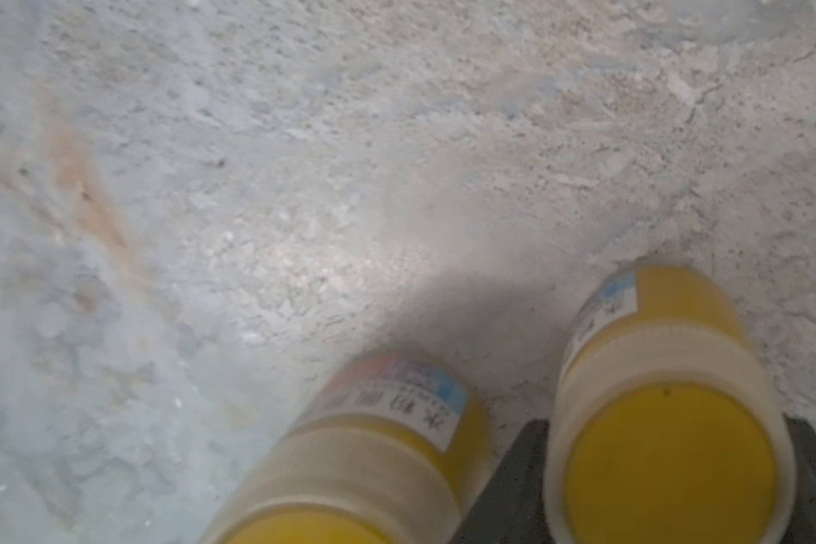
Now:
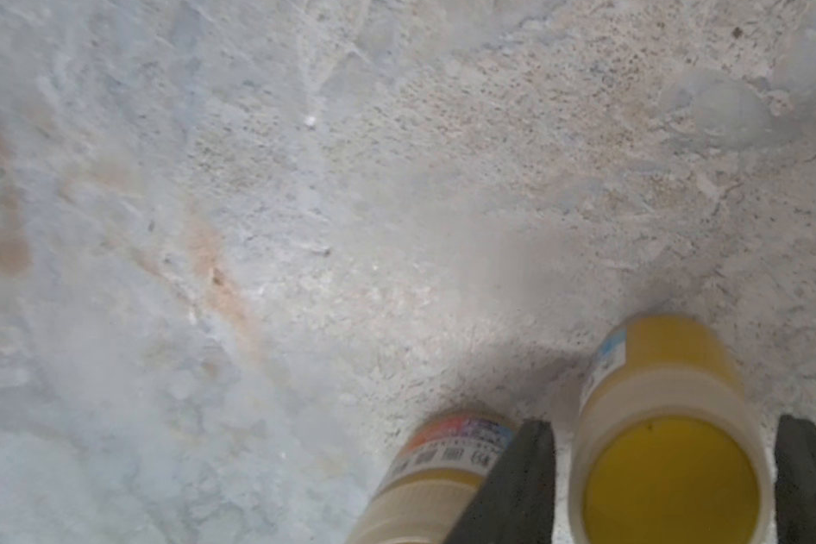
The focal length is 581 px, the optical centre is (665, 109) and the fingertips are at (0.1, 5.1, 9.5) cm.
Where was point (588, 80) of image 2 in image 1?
out of view
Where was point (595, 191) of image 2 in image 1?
[546, 92]
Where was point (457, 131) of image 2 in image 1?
[376, 16]
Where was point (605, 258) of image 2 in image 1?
[558, 172]
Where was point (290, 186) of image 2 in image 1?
[171, 81]
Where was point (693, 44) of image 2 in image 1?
out of view
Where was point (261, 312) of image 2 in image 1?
[143, 234]
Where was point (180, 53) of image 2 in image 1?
out of view
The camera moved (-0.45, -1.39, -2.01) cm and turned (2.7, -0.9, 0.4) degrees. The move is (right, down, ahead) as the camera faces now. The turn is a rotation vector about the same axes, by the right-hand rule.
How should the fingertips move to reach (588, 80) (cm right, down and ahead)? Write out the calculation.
In image 1: out of view, so can't triangulate
Estimated depth ≈ 12.0 cm
Right of the camera = (x − centre x) × depth / focal length = (588 − 665) × 12.0 / 581 = -1.6 cm
Down from the camera = (y − centre y) × depth / focal length = (80 − 109) × 12.0 / 581 = -0.6 cm
Offset = (right, down, depth) − fingertips = (-1.6, -0.6, 12.0) − (0.1, 5.1, 9.5) = (-1.7, -5.7, 2.5) cm
Between the fingers? no
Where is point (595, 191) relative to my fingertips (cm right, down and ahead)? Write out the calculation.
In image 1: (546, 92)
Lens distortion: small, but non-square pixels can throw off triangulation
Estimated depth ≈ 12.2 cm
Right of the camera = (x − centre x) × depth / focal length = (595 − 665) × 12.2 / 581 = -1.5 cm
Down from the camera = (y − centre y) × depth / focal length = (191 − 109) × 12.2 / 581 = 1.7 cm
Offset = (right, down, depth) − fingertips = (-1.5, 1.7, 12.2) − (0.1, 5.1, 9.5) = (-1.6, -3.4, 2.7) cm
Between the fingers? no
